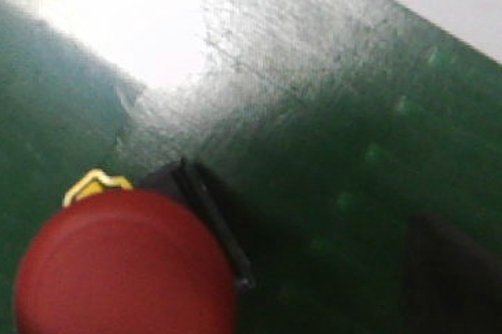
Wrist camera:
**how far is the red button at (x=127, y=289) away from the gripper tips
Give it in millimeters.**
17 mm

